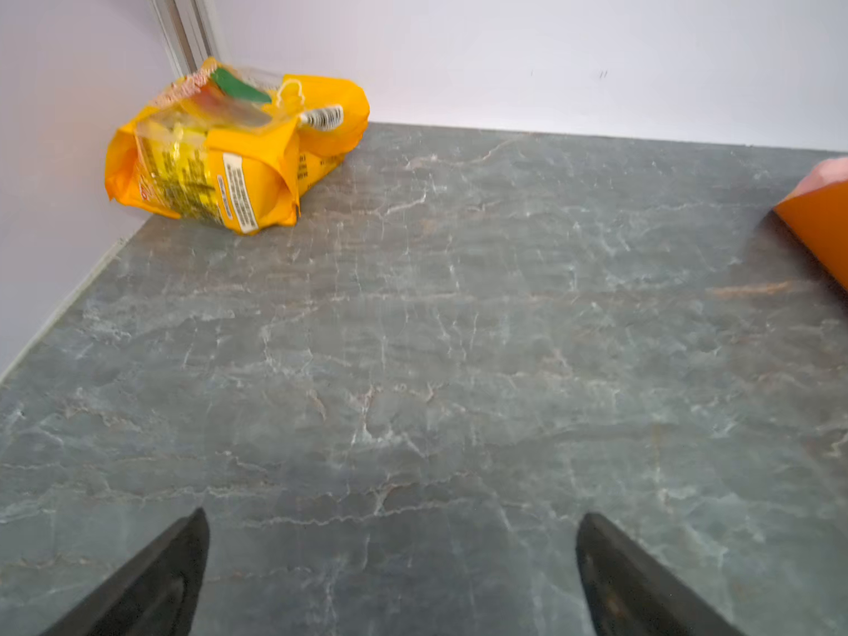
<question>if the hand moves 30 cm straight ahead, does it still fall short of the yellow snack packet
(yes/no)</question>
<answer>No</answer>
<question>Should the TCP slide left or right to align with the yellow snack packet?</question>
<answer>I'm going with left.</answer>
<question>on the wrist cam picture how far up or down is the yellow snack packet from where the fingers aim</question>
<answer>Approximately 7.3 cm up.</answer>
